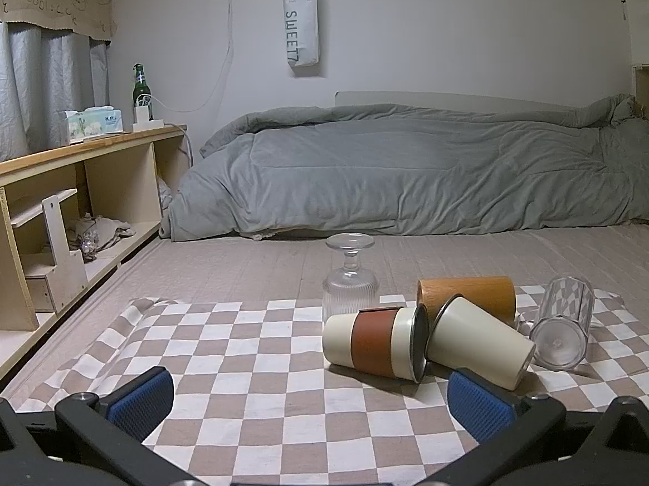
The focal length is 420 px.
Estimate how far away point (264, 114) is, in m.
1.339
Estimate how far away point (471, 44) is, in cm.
133.1
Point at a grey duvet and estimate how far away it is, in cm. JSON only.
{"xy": [384, 167], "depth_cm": 117.3}
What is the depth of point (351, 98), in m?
1.413
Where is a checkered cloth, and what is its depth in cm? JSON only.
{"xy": [260, 411], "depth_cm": 40.0}
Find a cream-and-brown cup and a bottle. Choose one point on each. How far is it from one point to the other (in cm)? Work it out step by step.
Cream-and-brown cup: at (381, 340), depth ≈ 41.3 cm
Bottle: at (142, 92), depth ≈ 134.8 cm
Gap in the image plane ≈ 101.7 cm
Depth gap = 134.8 - 41.3 = 93.5 cm
Total distance = √(gap in the image plane² + depth gap²) = √(101.7² + 93.5²) = 138.1 cm
